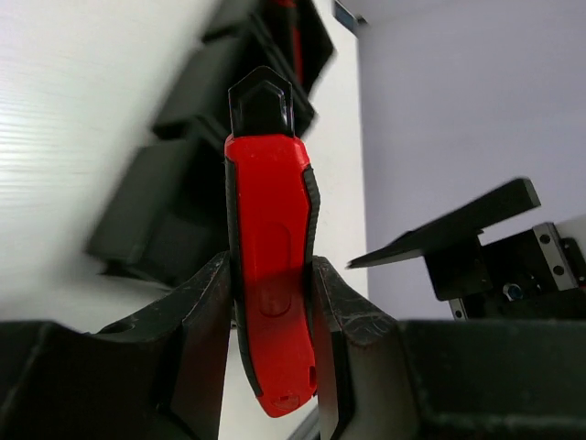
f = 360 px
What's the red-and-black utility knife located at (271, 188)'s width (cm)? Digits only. 2.9
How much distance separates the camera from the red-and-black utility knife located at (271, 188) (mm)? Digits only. 116
